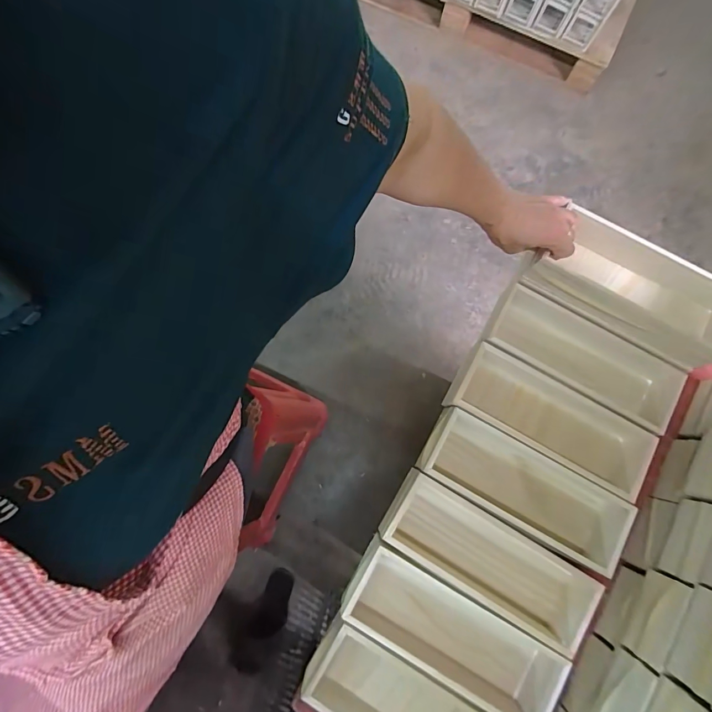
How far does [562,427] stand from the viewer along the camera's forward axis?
0.59 meters

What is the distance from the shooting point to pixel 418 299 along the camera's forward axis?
43.49 inches

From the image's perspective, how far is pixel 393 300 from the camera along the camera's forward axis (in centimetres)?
110.9

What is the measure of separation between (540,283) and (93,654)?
66.3cm

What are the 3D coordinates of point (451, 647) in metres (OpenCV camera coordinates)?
(0.135, 0.411, 0.536)

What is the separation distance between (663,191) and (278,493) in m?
1.46

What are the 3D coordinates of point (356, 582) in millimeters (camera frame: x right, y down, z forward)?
(0, 302, 507)

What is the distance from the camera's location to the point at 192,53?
95 millimetres

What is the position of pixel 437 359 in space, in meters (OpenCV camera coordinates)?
(0.227, 0.008, 1.058)

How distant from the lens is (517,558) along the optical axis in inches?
21.95

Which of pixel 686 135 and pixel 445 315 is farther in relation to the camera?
pixel 686 135

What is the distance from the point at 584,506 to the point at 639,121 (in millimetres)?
1355

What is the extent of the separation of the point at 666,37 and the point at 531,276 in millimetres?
1417

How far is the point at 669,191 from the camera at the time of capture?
120.9 cm

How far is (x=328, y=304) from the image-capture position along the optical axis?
3.594 ft

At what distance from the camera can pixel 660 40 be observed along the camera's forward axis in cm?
127.5

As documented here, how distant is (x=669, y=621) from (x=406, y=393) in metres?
0.68

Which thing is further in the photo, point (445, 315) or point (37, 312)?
point (445, 315)

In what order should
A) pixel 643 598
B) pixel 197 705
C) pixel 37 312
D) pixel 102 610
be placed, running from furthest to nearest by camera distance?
pixel 197 705 → pixel 643 598 → pixel 102 610 → pixel 37 312

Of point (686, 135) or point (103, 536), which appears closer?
point (103, 536)

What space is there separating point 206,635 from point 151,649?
0.69 meters

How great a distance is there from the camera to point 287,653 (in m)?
0.92

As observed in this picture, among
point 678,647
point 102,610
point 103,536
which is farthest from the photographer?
point 678,647
